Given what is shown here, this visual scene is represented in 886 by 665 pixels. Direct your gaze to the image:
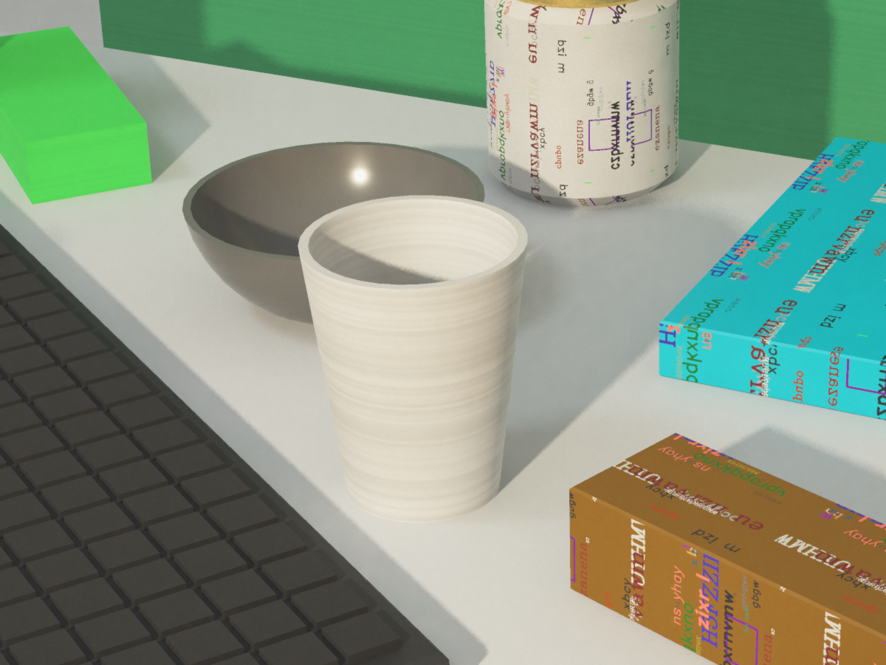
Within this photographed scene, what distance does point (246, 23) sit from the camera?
1320 mm

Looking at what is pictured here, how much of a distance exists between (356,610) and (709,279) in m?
0.230

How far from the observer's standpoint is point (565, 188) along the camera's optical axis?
933 millimetres

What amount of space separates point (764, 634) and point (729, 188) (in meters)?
0.350

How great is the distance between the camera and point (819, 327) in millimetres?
790

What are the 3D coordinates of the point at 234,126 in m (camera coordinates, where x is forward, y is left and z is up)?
(1.034, 0.091, 0.090)

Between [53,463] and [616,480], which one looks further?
[53,463]

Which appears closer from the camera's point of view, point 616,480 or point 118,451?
point 616,480

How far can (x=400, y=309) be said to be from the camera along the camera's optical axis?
2.241ft

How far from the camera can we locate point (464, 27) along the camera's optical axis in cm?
125.2

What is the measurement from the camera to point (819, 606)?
614 mm

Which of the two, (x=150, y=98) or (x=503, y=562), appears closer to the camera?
(x=503, y=562)

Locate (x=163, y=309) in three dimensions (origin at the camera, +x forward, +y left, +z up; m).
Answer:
(0.869, 0.103, 0.009)

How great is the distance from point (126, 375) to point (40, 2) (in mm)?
3351

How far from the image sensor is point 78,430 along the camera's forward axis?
75.1 cm

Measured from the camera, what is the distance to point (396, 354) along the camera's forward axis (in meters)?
0.692

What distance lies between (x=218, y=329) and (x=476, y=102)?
0.444 meters

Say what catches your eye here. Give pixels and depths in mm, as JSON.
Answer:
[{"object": "block", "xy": [66, 120], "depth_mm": 972}]
